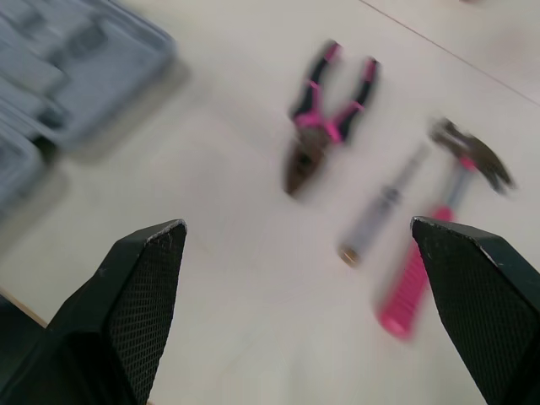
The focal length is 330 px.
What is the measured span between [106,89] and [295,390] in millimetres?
238

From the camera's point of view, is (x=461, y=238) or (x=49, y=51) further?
(x=49, y=51)

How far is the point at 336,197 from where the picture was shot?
0.24m

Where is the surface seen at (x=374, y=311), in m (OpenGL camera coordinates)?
(0.066, -0.071, -0.214)

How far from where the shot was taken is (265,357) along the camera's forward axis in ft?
0.63

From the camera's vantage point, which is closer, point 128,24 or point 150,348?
point 150,348

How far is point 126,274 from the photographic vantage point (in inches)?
2.52

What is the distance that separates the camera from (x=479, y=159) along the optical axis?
0.27 meters

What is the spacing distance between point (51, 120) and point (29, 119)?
0.01m

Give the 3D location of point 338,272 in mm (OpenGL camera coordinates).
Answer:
(44, -47, -221)

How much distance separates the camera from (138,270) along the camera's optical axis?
2.65 inches

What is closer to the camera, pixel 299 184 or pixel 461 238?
pixel 461 238

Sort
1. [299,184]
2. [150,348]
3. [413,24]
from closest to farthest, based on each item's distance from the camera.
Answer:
[150,348] < [299,184] < [413,24]

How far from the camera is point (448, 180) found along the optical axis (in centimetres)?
26.2

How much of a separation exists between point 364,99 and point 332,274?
0.15 m

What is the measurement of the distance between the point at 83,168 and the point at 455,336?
0.733 ft

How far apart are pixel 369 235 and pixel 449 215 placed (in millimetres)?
66

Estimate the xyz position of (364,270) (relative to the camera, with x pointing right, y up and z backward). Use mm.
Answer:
(62, -46, -224)

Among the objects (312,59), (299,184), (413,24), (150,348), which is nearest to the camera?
(150,348)

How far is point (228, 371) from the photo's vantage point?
0.19 meters

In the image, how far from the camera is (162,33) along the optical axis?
250 mm

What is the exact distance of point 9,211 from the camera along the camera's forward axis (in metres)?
0.20

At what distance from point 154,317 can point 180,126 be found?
0.19 metres
